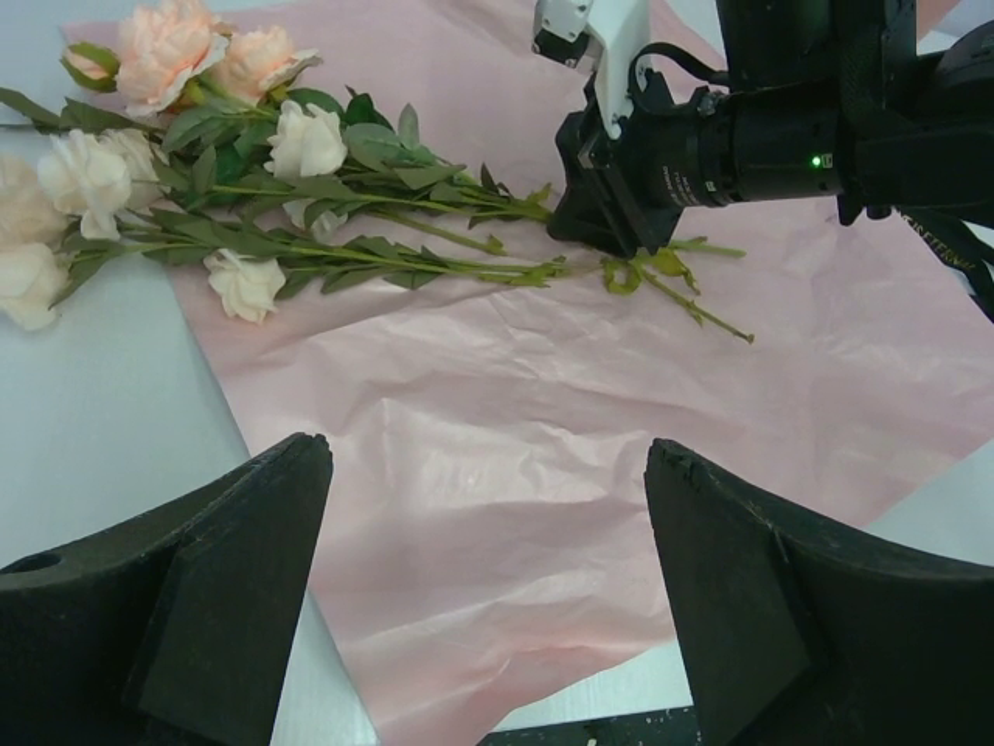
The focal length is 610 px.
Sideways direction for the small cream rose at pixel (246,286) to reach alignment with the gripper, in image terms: right.
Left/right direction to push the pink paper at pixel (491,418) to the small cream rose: left.
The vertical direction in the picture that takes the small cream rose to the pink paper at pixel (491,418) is down.
